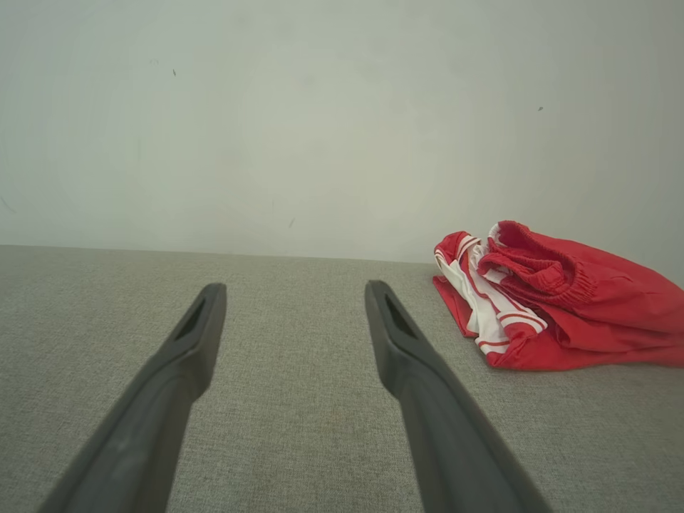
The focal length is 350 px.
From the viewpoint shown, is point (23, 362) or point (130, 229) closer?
point (23, 362)

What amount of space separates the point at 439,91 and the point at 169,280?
18.19 inches

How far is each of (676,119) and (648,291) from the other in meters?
0.412

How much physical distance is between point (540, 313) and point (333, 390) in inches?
7.58

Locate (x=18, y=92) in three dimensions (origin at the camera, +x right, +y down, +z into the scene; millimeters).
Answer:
(-540, -278, 540)

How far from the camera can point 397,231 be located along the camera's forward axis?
0.620 meters

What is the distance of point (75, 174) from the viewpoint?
0.585 m

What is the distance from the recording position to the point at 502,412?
24.5 centimetres

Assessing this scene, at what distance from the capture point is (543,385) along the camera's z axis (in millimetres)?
273

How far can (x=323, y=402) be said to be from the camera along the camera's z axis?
0.772 ft

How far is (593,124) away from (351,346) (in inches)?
20.70

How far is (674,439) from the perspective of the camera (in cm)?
23.4

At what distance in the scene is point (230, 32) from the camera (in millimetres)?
519

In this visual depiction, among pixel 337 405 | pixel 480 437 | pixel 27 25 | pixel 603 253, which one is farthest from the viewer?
pixel 27 25

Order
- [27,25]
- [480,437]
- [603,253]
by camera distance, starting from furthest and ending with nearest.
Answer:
[27,25] → [603,253] → [480,437]

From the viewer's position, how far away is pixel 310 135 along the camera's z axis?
0.568 meters

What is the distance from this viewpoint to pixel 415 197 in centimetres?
60.0

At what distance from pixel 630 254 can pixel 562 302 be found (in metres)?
0.450

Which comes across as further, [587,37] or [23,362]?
[587,37]

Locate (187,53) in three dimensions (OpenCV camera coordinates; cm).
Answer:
(-23.4, -30.8, 52.8)

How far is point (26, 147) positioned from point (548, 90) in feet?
2.794

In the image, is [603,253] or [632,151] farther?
[632,151]

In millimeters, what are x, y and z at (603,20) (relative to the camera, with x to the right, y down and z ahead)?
(355, -321, 513)
